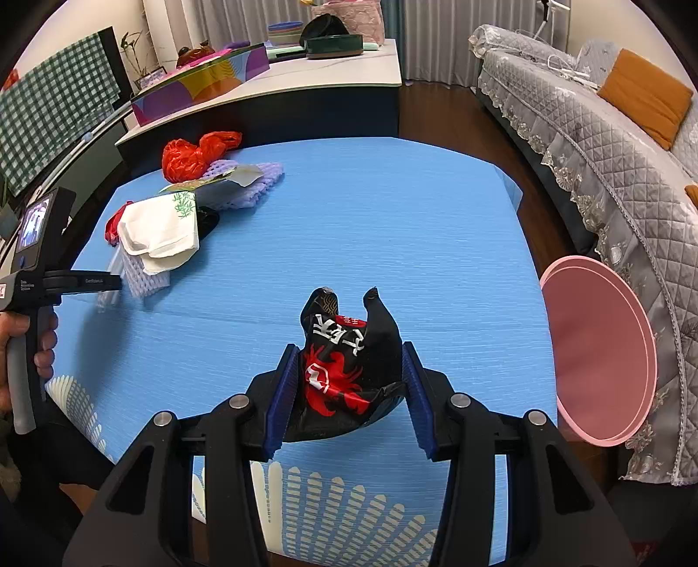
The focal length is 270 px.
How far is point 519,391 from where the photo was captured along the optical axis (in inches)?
6.32

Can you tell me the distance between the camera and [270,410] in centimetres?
7.1

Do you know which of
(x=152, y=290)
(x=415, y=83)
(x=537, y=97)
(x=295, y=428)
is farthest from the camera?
(x=415, y=83)

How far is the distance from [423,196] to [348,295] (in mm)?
148

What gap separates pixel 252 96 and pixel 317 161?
0.151m

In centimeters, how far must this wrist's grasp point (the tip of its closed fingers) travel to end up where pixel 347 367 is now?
3.3

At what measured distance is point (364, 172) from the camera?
0.306 metres

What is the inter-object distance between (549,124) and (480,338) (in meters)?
0.850

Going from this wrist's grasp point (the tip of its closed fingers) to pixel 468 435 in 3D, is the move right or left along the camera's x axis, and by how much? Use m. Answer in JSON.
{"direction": "right", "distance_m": 0.031}

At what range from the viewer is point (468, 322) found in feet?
0.645

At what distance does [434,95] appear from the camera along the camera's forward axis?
4.533ft

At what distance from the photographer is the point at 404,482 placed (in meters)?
0.137

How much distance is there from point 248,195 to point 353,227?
127 millimetres

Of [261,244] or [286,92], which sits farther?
[286,92]

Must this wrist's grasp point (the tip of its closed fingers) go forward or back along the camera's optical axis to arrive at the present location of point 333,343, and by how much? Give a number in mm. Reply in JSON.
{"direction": "back", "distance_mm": 27}

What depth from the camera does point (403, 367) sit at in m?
0.104

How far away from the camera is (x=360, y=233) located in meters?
0.254

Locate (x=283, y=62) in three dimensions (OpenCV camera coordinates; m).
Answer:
(-0.168, -0.579, 0.497)

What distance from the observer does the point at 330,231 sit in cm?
25.9

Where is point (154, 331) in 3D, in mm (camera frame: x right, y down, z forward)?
(-192, 45, 212)

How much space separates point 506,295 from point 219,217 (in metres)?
0.316

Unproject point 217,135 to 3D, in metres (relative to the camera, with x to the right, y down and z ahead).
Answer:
(-0.200, -0.229, 0.326)

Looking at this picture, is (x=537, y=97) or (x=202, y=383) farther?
(x=537, y=97)

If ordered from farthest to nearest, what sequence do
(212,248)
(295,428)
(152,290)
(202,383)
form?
(212,248) > (152,290) > (202,383) > (295,428)

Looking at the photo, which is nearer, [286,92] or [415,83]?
[286,92]

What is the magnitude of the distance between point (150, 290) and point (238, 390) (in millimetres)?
144

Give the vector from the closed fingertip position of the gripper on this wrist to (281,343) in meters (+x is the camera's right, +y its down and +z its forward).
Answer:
(-0.053, 0.007, 0.071)
